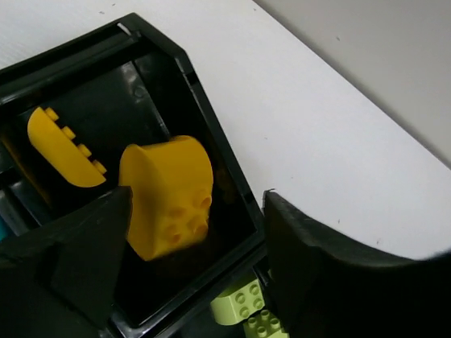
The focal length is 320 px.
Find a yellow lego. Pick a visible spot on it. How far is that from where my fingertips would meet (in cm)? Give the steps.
Where the fingertips would meet: at (194, 196), depth: about 14.9 cm
Yellow lego: at (169, 175), depth: about 16.9 cm
Forward = object depth - fingertip depth = 16.9 - 14.9 = 2.0 cm
Right of the fingertips: about -1.4 cm
Down from the fingertips: about -0.9 cm
Straight-line distance = sqrt(forward^2 + right^2 + down^2) = sqrt(2.0^2 + (-1.4)^2 + (-0.9)^2) = 2.6 cm
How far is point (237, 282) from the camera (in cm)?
29.8
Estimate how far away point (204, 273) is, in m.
0.21
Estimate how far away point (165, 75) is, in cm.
21.2
